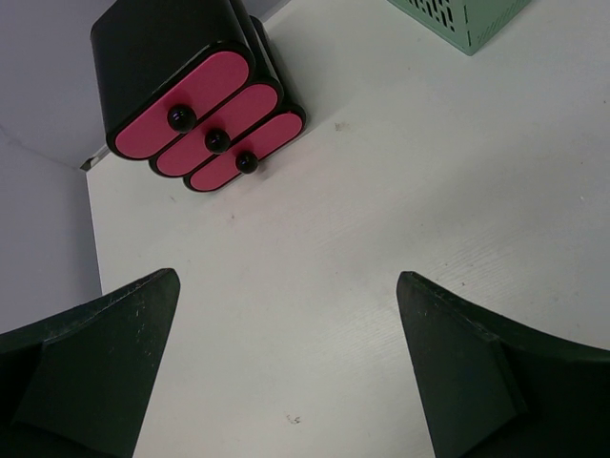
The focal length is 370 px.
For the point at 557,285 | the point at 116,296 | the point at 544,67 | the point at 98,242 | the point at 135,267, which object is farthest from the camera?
the point at 98,242

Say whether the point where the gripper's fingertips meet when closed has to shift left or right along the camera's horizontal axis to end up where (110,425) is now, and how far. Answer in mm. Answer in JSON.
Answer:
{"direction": "left", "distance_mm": 45}

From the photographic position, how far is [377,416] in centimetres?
37.4

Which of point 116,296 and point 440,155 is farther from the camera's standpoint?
point 440,155

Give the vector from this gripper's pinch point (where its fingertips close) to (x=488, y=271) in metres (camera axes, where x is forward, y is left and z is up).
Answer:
(0.209, -0.187, -0.018)

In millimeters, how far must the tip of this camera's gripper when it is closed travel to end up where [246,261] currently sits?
357

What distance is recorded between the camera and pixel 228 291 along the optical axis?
0.50 metres

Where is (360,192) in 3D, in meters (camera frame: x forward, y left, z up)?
(0.444, -0.071, 0.051)

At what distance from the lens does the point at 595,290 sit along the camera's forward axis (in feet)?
1.04

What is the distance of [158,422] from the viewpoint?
50.3 centimetres

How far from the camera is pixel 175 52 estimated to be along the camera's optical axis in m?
0.38

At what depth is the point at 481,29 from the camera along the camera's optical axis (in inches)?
15.58

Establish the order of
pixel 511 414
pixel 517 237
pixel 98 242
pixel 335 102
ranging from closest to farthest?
pixel 511 414
pixel 517 237
pixel 335 102
pixel 98 242

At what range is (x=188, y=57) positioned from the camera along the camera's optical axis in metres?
0.36

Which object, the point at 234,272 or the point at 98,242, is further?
the point at 98,242

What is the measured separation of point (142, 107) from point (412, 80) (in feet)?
1.02

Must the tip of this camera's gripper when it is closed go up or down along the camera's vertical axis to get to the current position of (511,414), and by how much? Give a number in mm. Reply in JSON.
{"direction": "down", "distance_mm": 17}

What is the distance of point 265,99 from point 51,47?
374mm

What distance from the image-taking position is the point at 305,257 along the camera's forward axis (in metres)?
0.46

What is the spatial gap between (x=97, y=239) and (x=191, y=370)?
0.33 m

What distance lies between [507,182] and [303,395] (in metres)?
0.31

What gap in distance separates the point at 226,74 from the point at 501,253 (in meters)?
0.33

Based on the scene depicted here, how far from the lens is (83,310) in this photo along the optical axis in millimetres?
98

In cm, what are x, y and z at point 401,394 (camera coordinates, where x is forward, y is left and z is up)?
(36.9, -10.0, -15.9)

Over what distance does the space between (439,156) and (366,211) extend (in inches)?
3.93

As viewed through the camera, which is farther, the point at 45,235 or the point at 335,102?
the point at 45,235

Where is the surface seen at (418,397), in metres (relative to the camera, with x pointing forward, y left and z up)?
(0.361, -0.115, -0.158)
